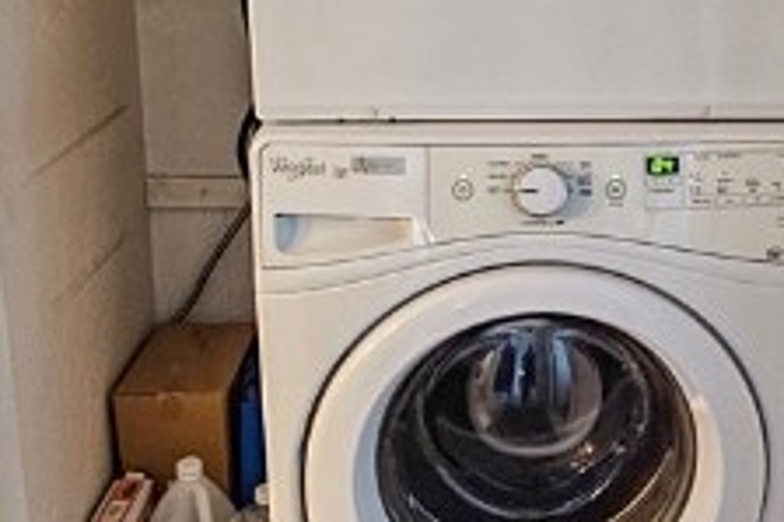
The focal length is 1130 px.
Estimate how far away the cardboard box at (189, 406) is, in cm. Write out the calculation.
Opposite edges: (227, 323), (227, 494)
Real span ≈ 32.0 cm
Span in pixels = 494 - 323 = 171 px
Depth = focal length · real span / span in pixels = 1130 · 32.0 / 171 = 211.5 cm
